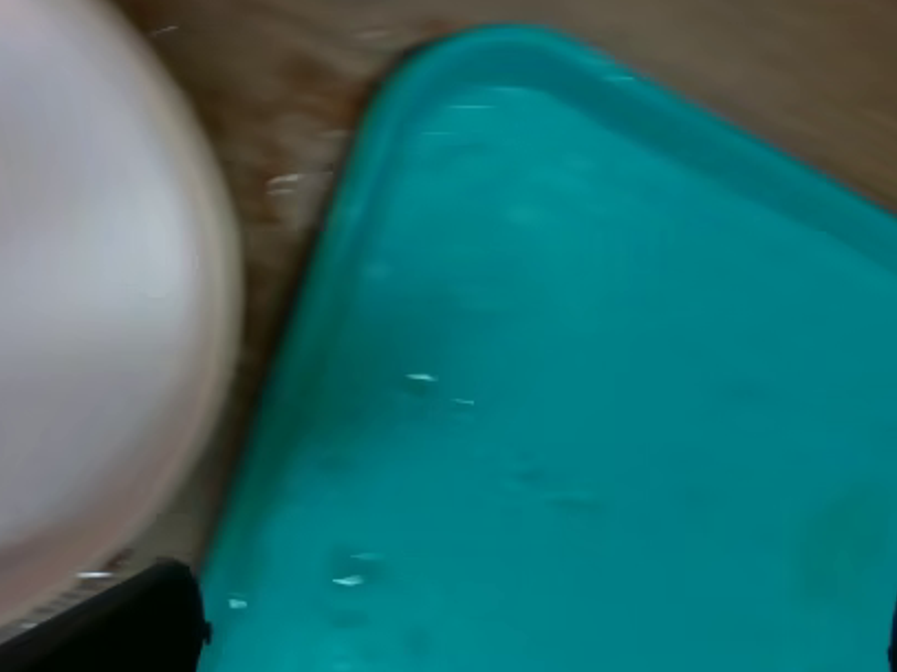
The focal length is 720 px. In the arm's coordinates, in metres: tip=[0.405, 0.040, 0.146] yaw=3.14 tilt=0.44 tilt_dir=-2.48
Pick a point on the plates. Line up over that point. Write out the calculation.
Plates: pixel (545, 664)
Spot straight below the gripper: (384, 368)
Gap right in the picture ≈ 0.057 m
Gap up in the picture ≈ -0.122 m
Picture right, in the arm's axes = (cos(yaw), sin(yaw)) = (cos(3.14), sin(3.14)) = (-1.000, 0.002)
Picture up, in the arm's axes = (-sin(yaw), cos(yaw)) = (-0.002, -1.000)
Move = gap right × picture right + gap up × picture up = 0.057 × (-1.000, 0.002) + (-0.122) × (-0.002, -1.000) = (-0.057, 0.122) m
Target = tip + move = (0.405, 0.040) + (-0.057, 0.122) = (0.348, 0.162) m
Distance to move = √((-0.057)² + 0.122²) = 0.135 m
Lined up already (within 0.02 m)? 0.135 ≥ 0.02, so no
